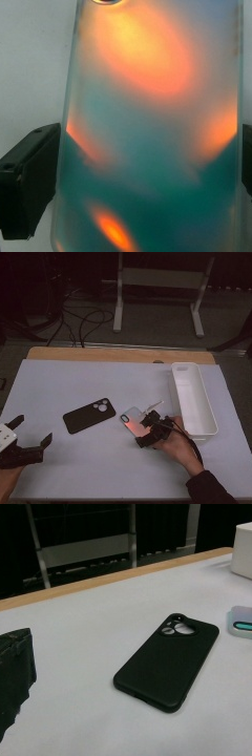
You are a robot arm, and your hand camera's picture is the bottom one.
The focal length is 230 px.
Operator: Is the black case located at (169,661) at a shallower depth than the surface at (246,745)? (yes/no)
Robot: No
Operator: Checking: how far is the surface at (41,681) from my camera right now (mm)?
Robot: 256
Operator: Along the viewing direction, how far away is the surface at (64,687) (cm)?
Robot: 25
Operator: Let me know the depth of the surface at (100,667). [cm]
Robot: 27
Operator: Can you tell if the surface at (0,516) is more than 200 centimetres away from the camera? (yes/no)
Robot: No
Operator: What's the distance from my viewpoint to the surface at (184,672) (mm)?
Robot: 249
